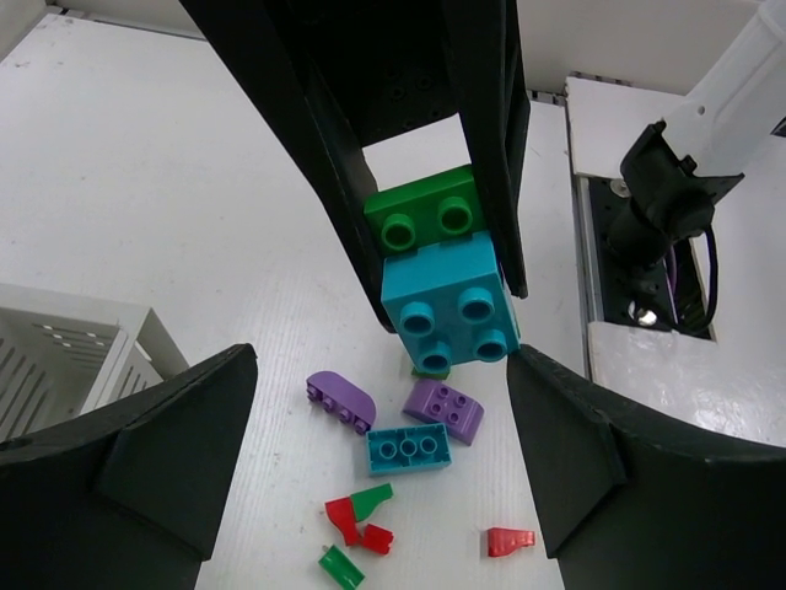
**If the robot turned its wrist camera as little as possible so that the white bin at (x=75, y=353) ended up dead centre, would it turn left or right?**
left

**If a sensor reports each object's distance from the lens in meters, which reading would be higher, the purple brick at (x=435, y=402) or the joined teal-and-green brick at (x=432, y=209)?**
the purple brick

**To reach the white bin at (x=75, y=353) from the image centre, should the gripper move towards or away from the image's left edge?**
towards

